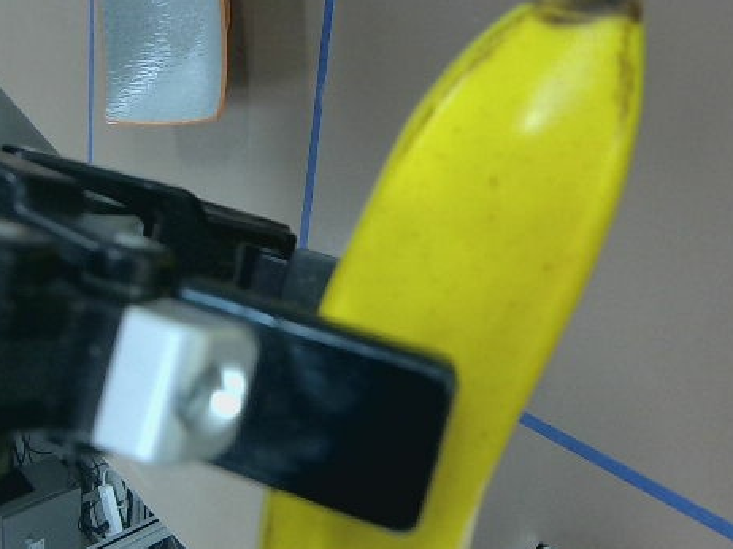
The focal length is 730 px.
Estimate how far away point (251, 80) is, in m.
0.679
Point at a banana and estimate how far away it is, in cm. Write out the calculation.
Location: (467, 262)
Endpoints: (349, 247), (559, 333)
Size in the image = √((559 − 349)² + (333 − 247)²) = 227 px
Actual size ≈ 3.3 cm
Distance = focal length × actual size ÷ size in the image = 730 × 3.3 ÷ 227 = 10.6 cm
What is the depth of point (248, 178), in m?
0.702
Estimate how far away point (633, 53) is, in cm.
9.9
